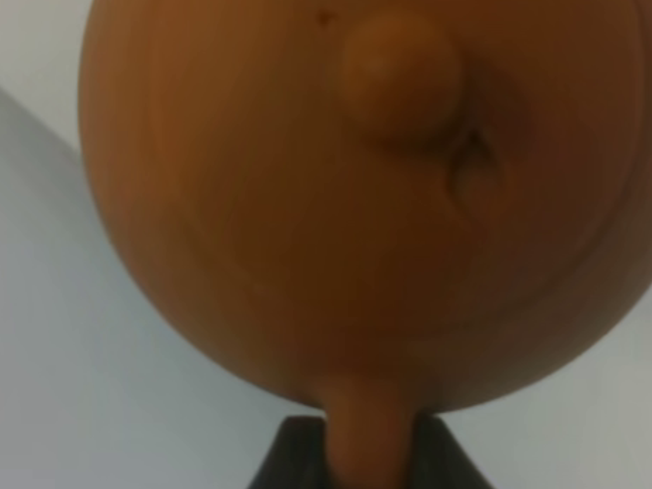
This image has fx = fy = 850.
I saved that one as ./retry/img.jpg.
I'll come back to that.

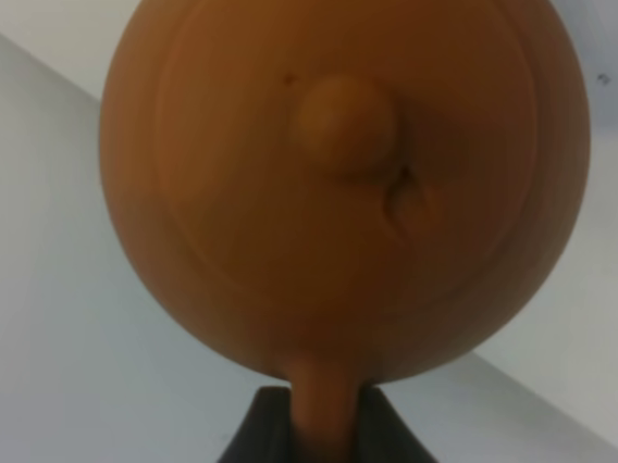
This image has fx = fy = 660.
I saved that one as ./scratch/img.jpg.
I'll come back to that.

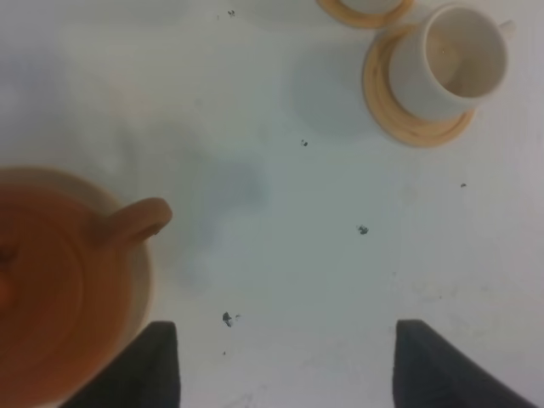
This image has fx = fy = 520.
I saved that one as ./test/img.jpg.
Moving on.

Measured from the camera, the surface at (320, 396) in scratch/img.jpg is 9.5 cm away.
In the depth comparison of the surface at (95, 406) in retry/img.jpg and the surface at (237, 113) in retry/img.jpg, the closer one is the surface at (237, 113) in retry/img.jpg.
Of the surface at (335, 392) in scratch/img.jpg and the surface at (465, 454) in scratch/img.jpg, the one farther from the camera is the surface at (465, 454) in scratch/img.jpg.
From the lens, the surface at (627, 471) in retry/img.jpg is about 32.0 cm away.
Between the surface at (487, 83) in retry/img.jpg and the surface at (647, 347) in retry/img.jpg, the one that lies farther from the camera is the surface at (647, 347) in retry/img.jpg.
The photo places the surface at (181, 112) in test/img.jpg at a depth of 29.4 cm.
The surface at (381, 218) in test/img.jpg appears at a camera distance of 30.6 cm.
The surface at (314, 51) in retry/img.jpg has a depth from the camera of 8.8 cm.
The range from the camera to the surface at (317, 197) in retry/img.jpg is 9.0 cm.
